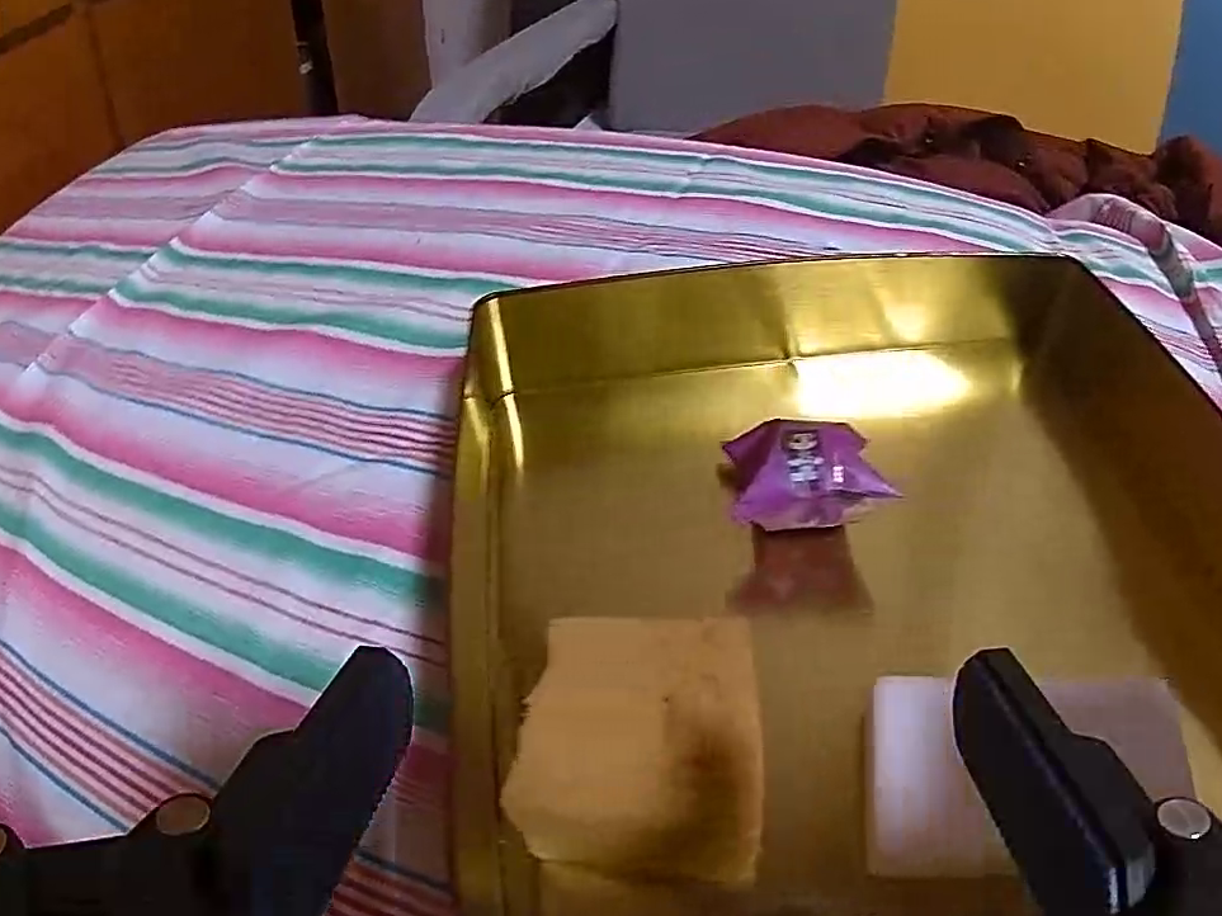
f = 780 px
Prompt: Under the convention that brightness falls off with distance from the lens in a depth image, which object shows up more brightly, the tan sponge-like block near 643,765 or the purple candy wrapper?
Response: the tan sponge-like block

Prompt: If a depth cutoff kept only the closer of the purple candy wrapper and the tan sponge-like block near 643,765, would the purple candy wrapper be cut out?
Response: yes

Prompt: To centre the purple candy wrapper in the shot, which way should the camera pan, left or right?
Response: right

